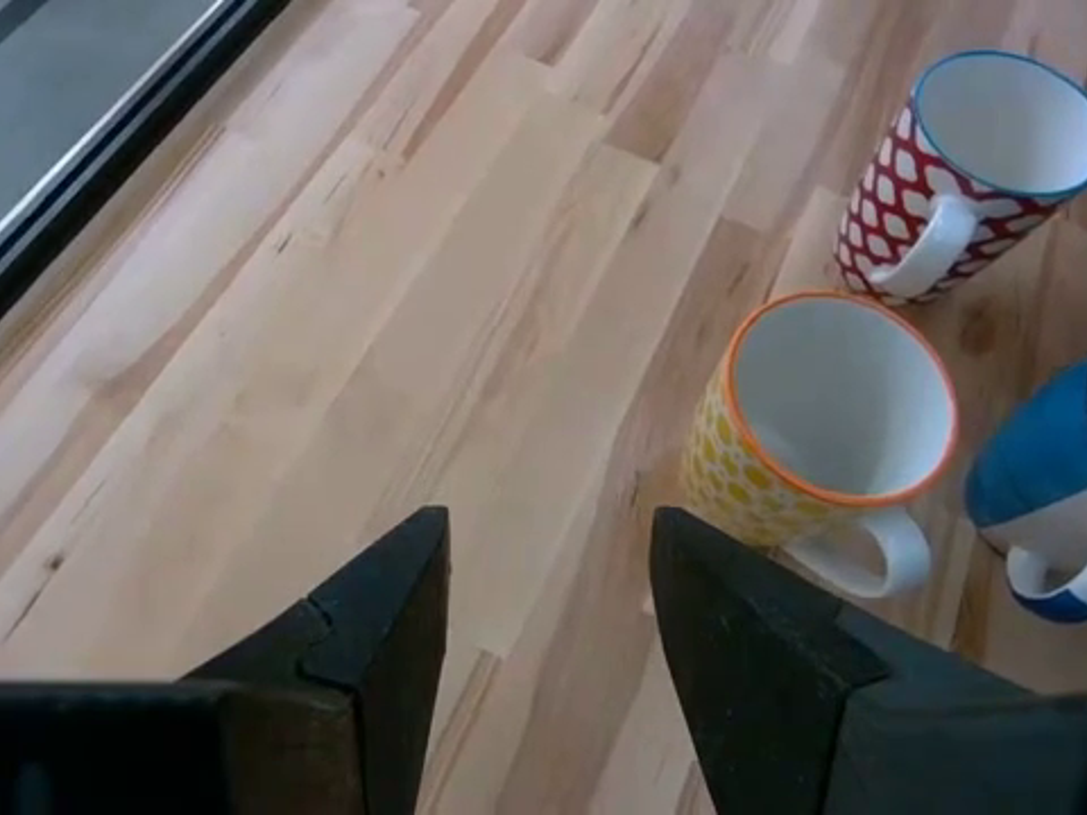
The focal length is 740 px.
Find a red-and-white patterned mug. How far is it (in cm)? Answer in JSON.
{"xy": [995, 148], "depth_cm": 33.9}
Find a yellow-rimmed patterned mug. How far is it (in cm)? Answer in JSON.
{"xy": [823, 431], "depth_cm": 33.4}
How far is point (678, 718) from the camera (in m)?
0.32
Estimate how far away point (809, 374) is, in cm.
31.5
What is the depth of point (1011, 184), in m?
0.34
